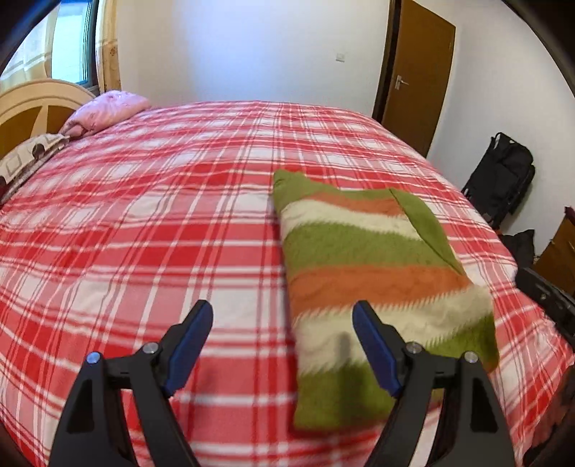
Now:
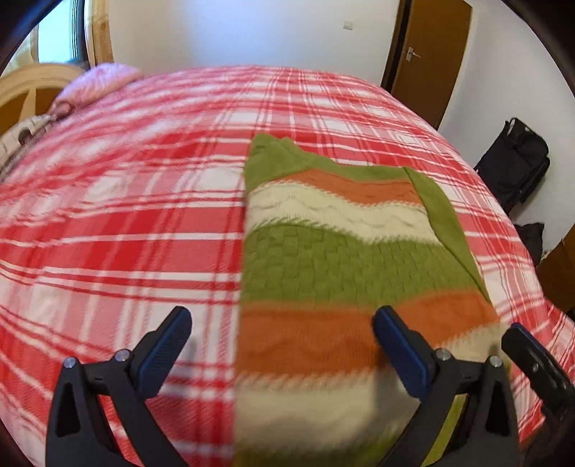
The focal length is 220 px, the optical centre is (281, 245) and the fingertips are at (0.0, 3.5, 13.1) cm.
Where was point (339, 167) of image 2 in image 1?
[342, 192]
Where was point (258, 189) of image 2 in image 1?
[287, 207]
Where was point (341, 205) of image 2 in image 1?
[347, 214]
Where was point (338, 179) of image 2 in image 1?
[342, 198]
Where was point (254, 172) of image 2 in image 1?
[281, 197]
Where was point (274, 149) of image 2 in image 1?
[293, 181]
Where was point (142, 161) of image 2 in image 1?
[180, 185]
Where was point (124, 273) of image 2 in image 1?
[182, 269]
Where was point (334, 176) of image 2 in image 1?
[339, 197]
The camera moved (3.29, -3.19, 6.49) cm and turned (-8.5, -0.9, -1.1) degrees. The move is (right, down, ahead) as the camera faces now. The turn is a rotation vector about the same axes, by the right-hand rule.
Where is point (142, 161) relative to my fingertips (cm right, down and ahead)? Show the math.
Same point in image 1: (180, 185)
Lens distortion: too large to triangulate
Estimated depth ≈ 24.3 cm
Right of the camera ≈ -19.0 cm
Down from the camera ≈ -11.5 cm
Offset = (right, down, depth) - fingertips = (-19.0, -11.5, 24.3) - (0.0, 3.5, 13.1) = (-19.0, -15.0, 11.2) cm
Between the fingers? no
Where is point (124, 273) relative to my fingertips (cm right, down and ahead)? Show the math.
Same point in image 1: (182, 269)
Lens distortion: too large to triangulate
Estimated depth ≈ 14.9 cm
Right of the camera ≈ -13.1 cm
Down from the camera ≈ 2.4 cm
Offset = (right, down, depth) - fingertips = (-13.1, 2.4, 14.9) - (0.0, 3.5, 13.1) = (-13.1, -1.1, 1.8) cm
Between the fingers? no
